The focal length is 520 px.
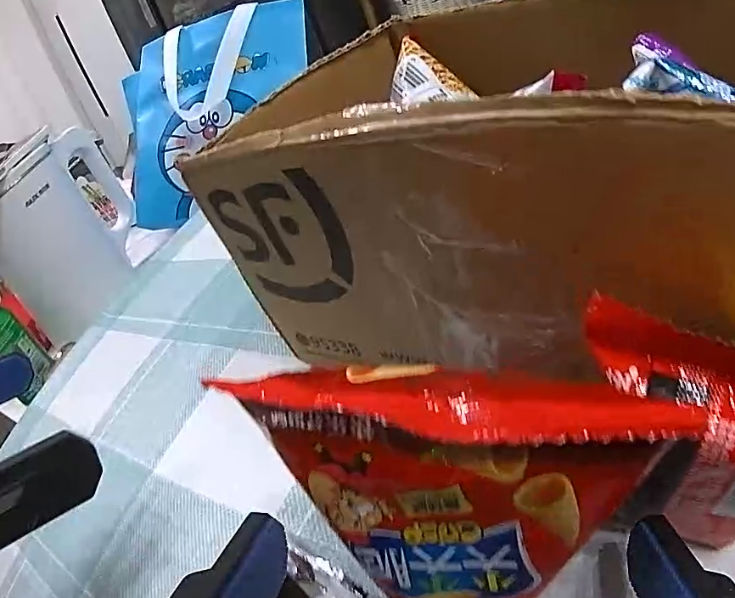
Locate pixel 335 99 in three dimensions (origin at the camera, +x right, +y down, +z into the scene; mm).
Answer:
(-16, -86, 213)

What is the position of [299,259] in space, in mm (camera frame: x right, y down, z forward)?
(-22, -13, 163)

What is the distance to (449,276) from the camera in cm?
13.3

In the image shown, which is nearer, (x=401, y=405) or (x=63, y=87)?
(x=401, y=405)

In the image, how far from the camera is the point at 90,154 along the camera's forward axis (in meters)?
0.598

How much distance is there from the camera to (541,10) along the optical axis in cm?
20.5

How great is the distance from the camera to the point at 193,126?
0.561m

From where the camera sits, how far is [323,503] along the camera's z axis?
0.317 feet

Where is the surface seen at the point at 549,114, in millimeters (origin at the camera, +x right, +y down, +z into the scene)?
(32, -35, 89)

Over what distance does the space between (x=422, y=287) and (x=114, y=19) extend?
3.070m

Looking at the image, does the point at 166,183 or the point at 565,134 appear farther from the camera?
the point at 166,183

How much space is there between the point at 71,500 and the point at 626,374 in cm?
13.2

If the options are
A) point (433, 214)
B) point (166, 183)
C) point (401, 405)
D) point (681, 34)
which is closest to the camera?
point (401, 405)

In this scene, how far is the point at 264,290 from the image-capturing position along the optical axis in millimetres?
191

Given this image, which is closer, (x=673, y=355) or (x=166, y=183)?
(x=673, y=355)

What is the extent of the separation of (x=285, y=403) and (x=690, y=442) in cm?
7.4

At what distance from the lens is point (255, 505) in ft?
0.574

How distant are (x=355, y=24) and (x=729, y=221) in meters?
2.158

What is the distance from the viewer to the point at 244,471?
0.624ft

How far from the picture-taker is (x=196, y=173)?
0.159 m

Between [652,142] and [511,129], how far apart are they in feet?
0.089

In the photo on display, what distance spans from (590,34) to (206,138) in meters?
0.472

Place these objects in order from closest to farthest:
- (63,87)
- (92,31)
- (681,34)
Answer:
(681,34), (92,31), (63,87)
